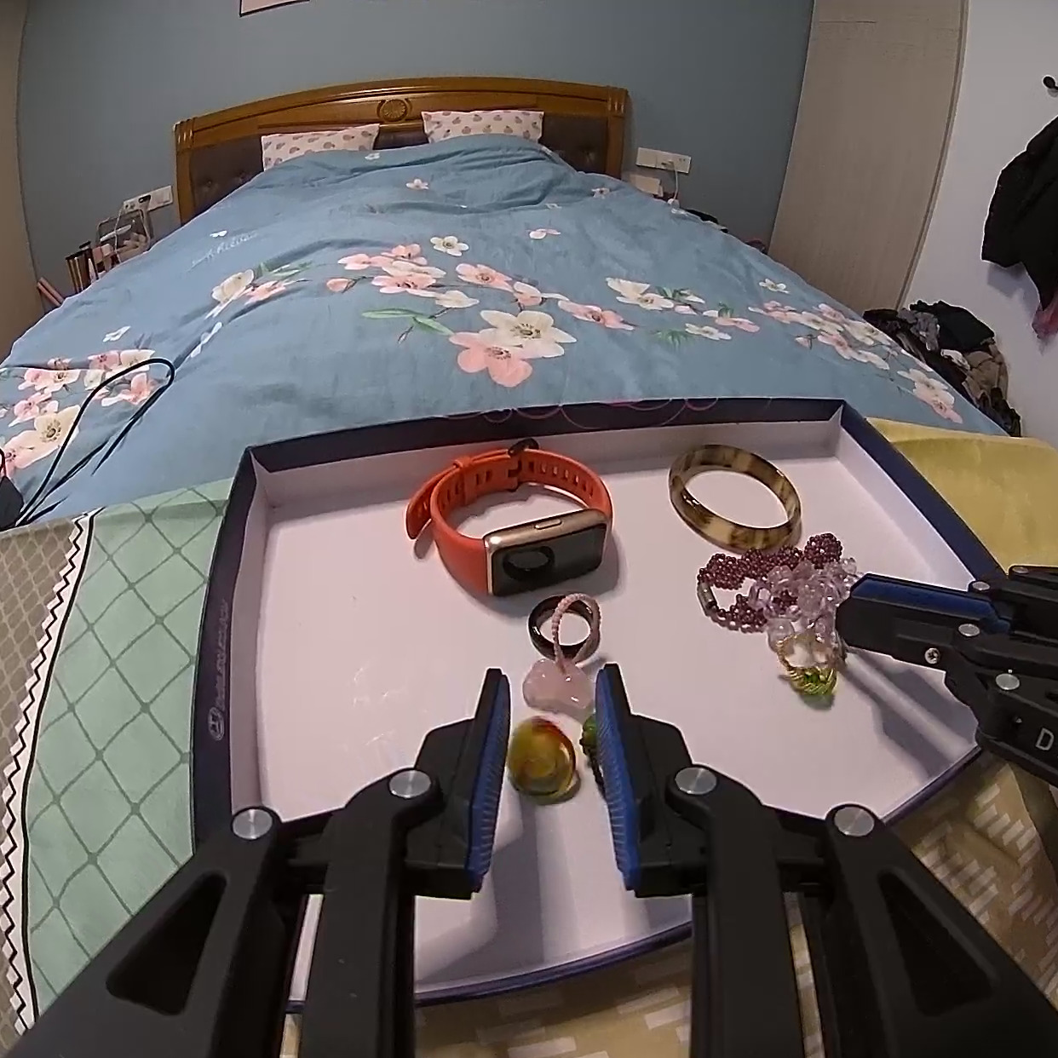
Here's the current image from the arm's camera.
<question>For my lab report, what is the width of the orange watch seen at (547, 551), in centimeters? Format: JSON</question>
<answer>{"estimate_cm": 6.5}</answer>
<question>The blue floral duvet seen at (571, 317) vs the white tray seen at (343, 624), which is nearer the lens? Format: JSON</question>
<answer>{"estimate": "white tray"}</answer>
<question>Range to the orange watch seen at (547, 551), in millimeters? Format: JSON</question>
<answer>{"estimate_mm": 170}</answer>
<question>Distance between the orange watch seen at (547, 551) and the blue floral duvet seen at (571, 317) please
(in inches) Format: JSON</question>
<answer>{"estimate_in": 16.9}</answer>
